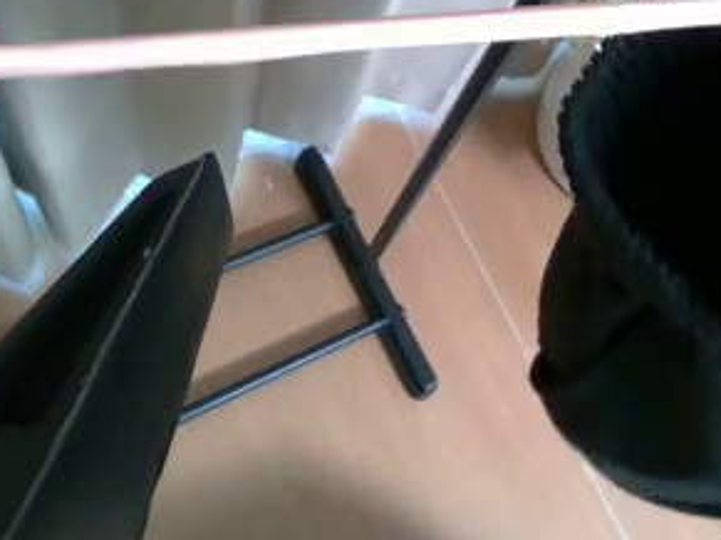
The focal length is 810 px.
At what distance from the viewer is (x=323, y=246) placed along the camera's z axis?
122.9 centimetres

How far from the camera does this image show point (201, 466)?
1090mm

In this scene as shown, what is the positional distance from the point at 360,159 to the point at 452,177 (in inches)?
6.10

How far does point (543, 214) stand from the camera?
4.368ft

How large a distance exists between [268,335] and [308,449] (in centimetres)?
16.7

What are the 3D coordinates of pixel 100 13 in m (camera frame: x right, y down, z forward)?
(-0.229, -0.230, 0.741)

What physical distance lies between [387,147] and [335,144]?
4.32 inches

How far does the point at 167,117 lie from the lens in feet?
3.222

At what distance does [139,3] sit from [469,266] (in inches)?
26.71

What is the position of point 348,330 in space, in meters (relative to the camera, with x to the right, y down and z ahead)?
(-0.013, 0.086, 1.184)

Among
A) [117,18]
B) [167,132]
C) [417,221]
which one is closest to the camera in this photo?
[117,18]

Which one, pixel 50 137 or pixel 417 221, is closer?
pixel 50 137

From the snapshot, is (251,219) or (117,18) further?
(251,219)

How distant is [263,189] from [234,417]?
339 millimetres

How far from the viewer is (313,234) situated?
1218 millimetres

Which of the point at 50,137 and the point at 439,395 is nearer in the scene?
the point at 50,137

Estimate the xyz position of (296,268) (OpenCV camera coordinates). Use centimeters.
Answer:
(-9.0, -0.4, 121.2)

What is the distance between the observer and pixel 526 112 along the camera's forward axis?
1.401 m

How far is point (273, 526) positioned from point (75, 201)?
47.4 cm

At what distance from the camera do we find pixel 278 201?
4.053ft

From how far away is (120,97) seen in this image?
91.1 centimetres

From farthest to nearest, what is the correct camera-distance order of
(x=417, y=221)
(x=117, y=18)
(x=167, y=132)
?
(x=417, y=221)
(x=167, y=132)
(x=117, y=18)

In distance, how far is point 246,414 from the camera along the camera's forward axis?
112.2cm
